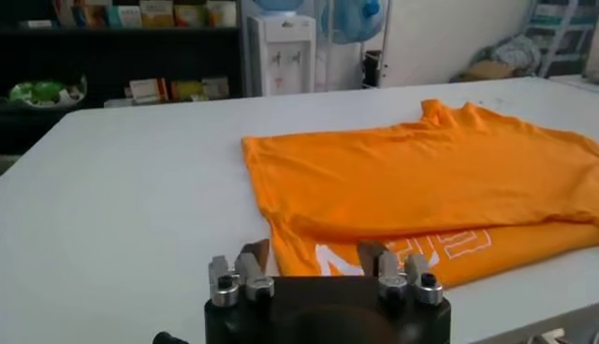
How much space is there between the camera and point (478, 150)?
48.2 centimetres

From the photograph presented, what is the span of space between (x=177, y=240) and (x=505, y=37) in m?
2.872

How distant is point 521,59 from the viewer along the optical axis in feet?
7.130

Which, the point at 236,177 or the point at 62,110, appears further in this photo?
the point at 62,110

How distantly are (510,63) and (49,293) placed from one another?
269.3 cm

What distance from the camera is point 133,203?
36.2 cm

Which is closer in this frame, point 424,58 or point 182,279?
point 182,279

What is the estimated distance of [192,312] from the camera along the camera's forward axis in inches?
9.53

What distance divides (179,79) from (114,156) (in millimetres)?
1489

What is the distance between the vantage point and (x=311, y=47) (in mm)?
1588

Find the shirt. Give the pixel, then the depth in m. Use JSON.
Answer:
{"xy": [421, 177], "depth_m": 0.412}

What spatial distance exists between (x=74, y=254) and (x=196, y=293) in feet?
0.448

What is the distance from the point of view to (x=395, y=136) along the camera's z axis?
50.6 centimetres

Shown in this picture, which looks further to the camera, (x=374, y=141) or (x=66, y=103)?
(x=66, y=103)

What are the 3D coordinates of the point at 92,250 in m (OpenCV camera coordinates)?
(-0.206, 0.074, 0.298)

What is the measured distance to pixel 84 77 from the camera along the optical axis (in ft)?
5.405

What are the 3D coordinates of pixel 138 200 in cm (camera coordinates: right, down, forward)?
(-19.7, 3.1, 36.7)

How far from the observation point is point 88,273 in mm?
274
